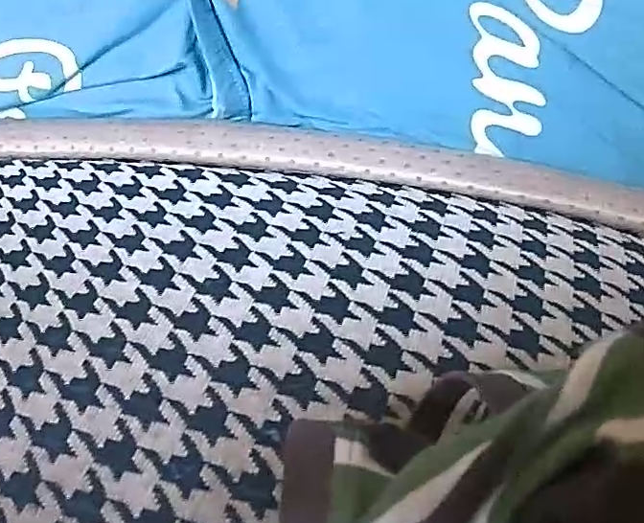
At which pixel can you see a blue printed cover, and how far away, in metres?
(423,5), 0.358 metres

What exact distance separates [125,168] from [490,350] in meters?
0.22

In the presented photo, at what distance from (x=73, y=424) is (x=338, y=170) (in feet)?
0.63

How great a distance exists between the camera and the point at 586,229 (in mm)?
334

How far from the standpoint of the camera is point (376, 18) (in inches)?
14.34

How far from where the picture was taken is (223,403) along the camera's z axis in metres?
0.24

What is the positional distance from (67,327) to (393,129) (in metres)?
0.20

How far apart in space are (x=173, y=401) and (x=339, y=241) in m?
0.11

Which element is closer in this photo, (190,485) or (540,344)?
(190,485)

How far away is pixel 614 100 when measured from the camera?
1.147 ft

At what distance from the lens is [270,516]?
0.20m

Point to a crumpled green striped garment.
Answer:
(615, 484)

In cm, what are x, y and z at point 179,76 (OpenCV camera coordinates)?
(-7.8, -10.9, 39.7)

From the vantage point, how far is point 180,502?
0.673ft

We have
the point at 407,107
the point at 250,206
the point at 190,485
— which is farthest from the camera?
the point at 407,107

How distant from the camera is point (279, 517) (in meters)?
0.18

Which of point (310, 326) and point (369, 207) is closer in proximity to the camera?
point (310, 326)

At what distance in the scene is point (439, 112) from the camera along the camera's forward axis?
14.64 inches

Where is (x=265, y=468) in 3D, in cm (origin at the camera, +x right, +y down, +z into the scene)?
(-1.7, 6.4, 21.6)
